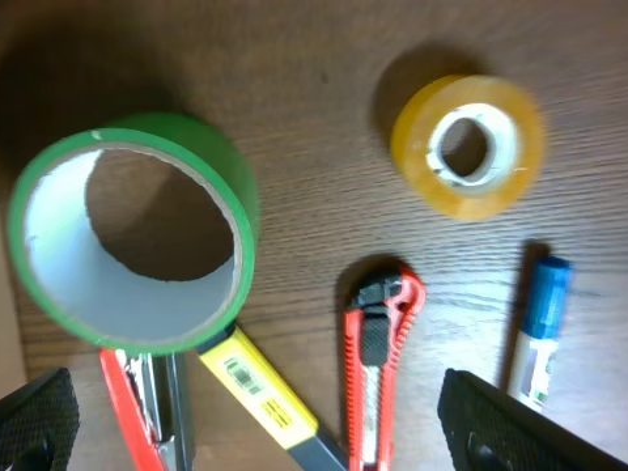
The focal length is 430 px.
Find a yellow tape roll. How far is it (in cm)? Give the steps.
Position in the image: (482, 98)
Edges: (420, 90), (523, 193)
Size in pixels = √((523 − 420)² + (193 − 90)²) = 146 px
True size ≈ 5.8 cm
Distance = focal length × true size ÷ size in pixels = 430 × 5.8 ÷ 146 = 17.1 cm
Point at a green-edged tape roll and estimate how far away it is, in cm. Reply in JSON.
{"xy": [132, 313], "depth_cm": 18.2}
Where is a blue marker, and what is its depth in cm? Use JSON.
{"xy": [537, 344], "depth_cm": 20.3}
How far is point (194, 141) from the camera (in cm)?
15.1
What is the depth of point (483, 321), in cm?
21.5
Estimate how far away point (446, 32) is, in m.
0.17
